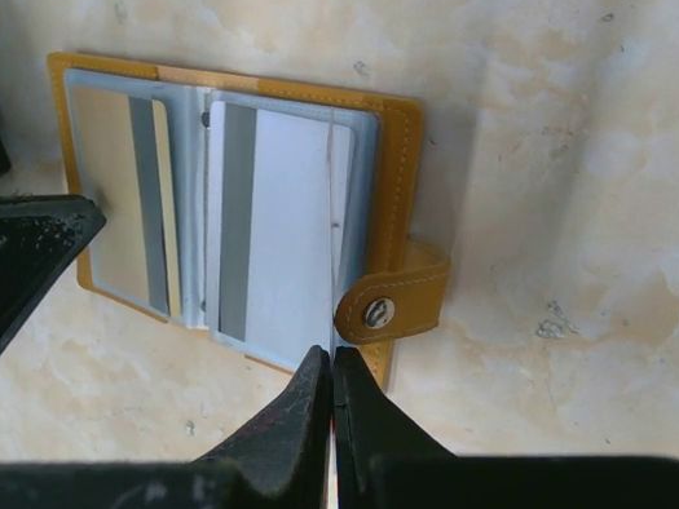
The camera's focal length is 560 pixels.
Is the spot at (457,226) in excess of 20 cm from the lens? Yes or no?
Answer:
No
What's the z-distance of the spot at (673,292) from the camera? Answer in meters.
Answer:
0.143 m
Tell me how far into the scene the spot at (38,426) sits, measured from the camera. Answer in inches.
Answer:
12.9 in
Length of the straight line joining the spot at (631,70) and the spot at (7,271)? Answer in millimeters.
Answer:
207 mm
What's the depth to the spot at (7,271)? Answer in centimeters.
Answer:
20.1 cm
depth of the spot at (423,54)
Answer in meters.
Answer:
0.161 m
